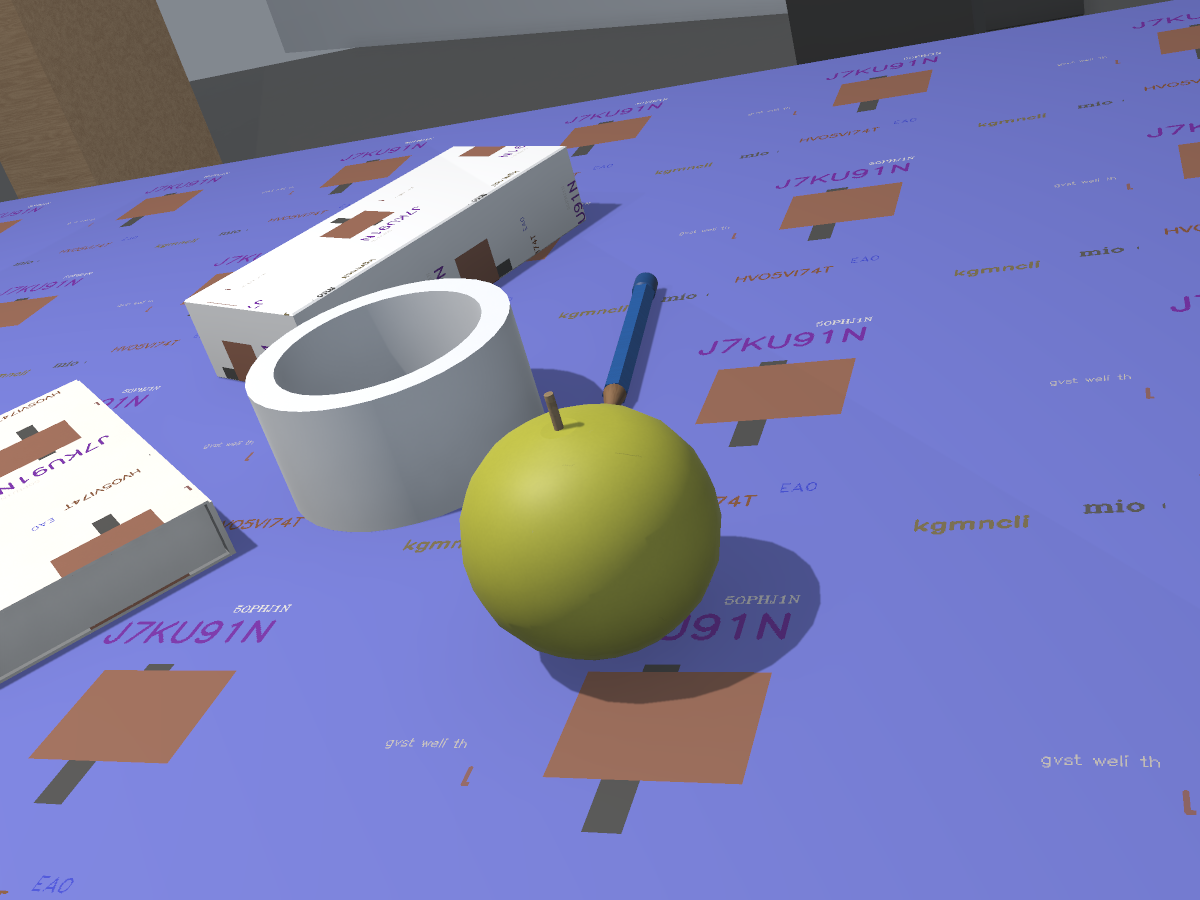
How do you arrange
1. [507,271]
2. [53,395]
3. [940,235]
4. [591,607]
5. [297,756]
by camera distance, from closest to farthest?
[591,607] → [297,756] → [940,235] → [53,395] → [507,271]

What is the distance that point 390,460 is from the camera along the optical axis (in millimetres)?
428

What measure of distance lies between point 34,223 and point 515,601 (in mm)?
760

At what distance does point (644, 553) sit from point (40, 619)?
22.1 cm

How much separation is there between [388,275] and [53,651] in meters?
0.215

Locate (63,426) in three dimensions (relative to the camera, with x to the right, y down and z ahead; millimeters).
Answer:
(-218, -10, 534)

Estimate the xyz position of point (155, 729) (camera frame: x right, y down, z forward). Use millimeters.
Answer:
(-128, 81, 378)

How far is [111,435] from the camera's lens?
1.683 ft

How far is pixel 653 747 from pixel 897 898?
0.075 m

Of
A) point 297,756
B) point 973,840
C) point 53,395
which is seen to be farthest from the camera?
point 53,395

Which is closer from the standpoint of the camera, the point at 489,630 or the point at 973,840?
the point at 973,840

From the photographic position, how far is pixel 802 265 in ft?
1.777

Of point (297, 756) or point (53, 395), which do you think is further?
point (53, 395)

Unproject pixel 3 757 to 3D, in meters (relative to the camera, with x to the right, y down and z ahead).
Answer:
(-0.175, 0.090, 0.385)

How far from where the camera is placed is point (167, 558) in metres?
0.443

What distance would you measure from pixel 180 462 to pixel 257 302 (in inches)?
2.96

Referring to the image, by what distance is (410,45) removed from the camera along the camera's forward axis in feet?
16.910

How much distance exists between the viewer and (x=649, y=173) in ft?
2.273

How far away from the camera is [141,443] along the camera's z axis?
499 millimetres

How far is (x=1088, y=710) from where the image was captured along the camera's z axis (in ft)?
0.964

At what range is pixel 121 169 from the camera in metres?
3.096

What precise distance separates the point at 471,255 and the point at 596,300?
2.79 inches

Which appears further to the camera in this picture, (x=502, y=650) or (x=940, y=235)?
(x=940, y=235)
